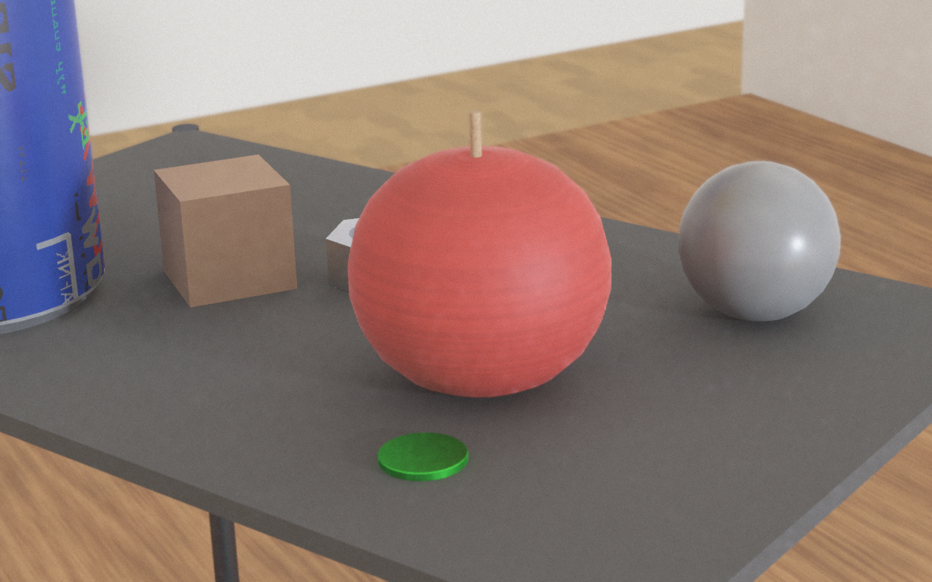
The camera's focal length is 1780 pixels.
(1) Next: the cube near (226,230) or the coin near (422,456), which is closer to the camera? Tell me briefly.
Solution: The coin.
(2) How far does the ball near (759,241) lie from the point of view of this shot? Tell me briefly.
Solution: Close to 42.4 cm.
(3) Report the depth value at the spot at pixel (233,530). Answer in a sentence.
Solution: Its depth is about 68.0 cm.
(4) Is it the case that the spot at pixel (226,577) is closer to the camera than the spot at pixel (791,198)? (Y/N)
Solution: N
(5) Distance of the spot at pixel (871,222) from the lens? Tell me briefly.
Solution: Looks like 124.0 cm.
(6) How far would I have to move to get from the ball near (759,241) to the coin near (422,456) in a straight line? Tell me briefly.
Solution: Looks like 10.2 cm.
(7) Find the depth of the spot at pixel (217,542). Answer in a sentence.
Solution: Its depth is about 67.8 cm.
